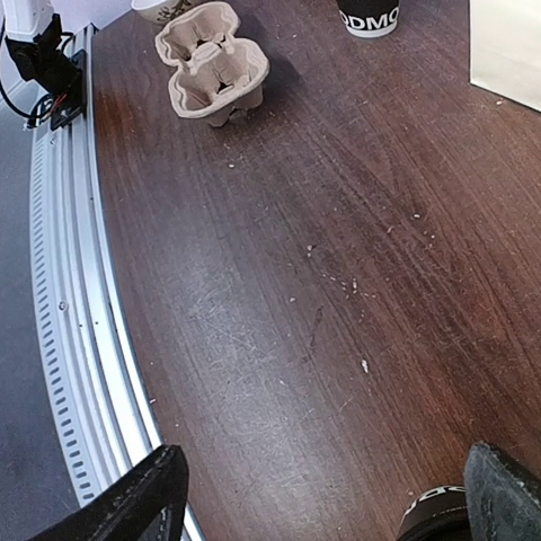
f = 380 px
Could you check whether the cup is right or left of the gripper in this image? Right
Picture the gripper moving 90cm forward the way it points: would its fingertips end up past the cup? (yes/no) Yes
